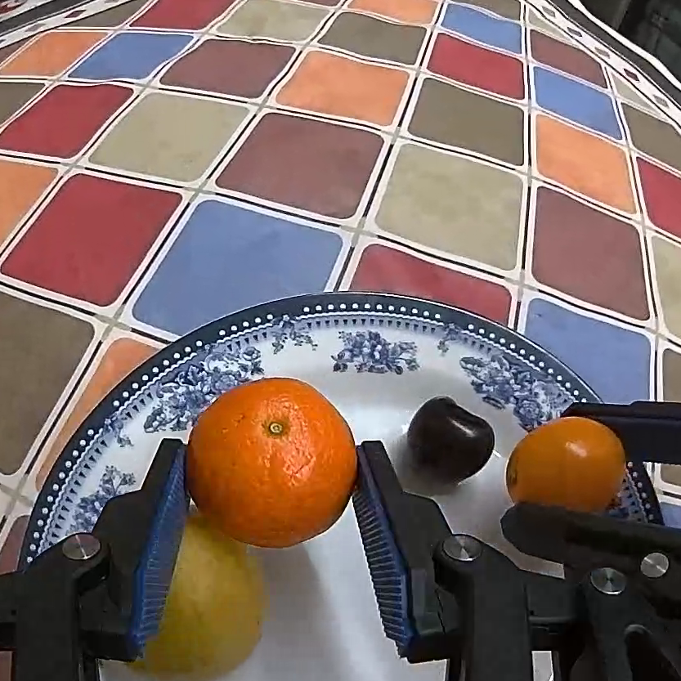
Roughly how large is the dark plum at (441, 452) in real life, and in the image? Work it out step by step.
Real span ~ 2.3 cm
Edges: (427, 476), (468, 410)
Span in pixels = sqrt((468 - 427)**2 + (476 - 410)**2) = 78 px
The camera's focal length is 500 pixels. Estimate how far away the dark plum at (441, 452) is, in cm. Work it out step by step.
Depth = focal length * real span / span in pixels = 500 * 2.3 / 78 = 14.7 cm
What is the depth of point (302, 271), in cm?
19.9
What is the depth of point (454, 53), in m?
0.296
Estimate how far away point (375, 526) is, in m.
0.092
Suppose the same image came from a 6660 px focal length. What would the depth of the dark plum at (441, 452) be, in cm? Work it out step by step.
Depth = focal length * real span / span in pixels = 6660 * 2.3 / 78 = 196.4 cm
